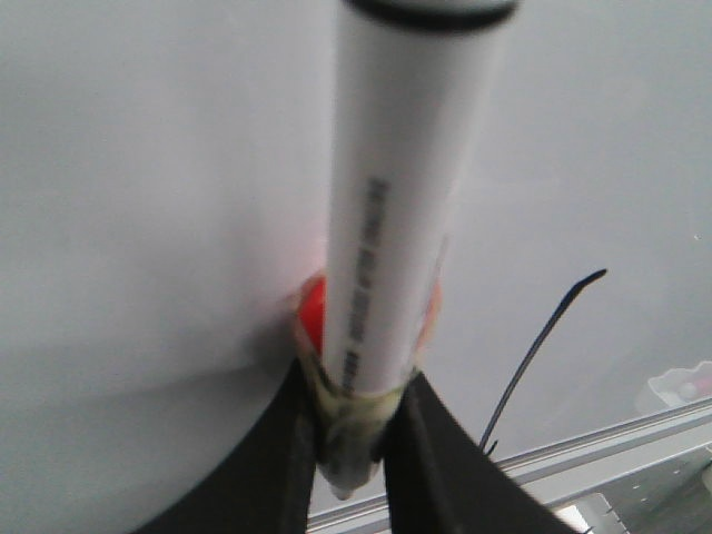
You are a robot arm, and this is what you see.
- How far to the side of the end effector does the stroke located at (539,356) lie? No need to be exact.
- Right: 56 mm.
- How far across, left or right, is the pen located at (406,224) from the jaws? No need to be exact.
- Right: 5 mm.
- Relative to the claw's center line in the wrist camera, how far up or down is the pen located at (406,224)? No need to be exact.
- Up: 54 mm.
